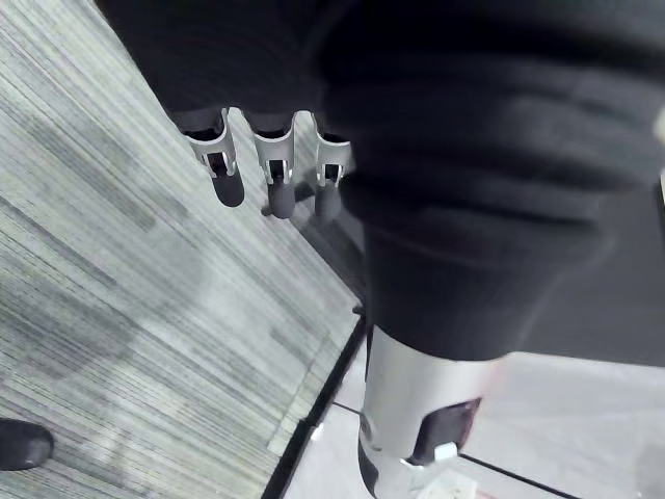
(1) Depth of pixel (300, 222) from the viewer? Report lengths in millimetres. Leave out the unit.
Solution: 828
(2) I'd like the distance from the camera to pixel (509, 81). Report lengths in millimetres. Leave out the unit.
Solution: 44
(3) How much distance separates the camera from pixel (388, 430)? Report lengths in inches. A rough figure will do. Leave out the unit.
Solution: 4
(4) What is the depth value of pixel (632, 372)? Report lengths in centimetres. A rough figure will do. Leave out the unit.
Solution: 48
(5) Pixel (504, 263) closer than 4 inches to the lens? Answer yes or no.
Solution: yes
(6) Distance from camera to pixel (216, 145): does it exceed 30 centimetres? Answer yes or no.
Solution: no
